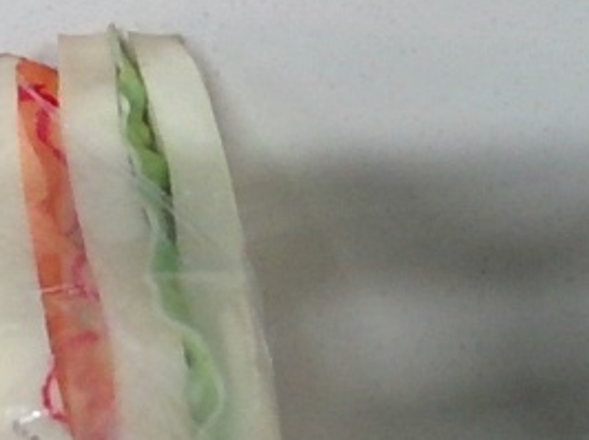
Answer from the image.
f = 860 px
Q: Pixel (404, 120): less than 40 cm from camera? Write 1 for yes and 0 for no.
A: 1
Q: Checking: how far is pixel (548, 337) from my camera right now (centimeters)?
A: 19.6
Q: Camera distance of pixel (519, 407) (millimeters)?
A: 199
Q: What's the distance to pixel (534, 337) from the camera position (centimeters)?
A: 19.6
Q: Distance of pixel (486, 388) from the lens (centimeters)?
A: 19.8
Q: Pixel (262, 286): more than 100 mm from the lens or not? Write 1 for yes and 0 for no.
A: 1
